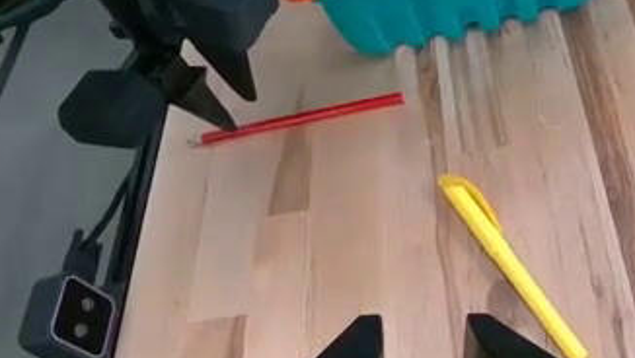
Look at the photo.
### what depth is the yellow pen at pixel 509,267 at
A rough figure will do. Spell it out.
Thirteen inches.

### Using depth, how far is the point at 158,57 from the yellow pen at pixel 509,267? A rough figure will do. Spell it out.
Nine inches.

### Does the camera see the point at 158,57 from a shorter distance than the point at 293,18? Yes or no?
Yes.

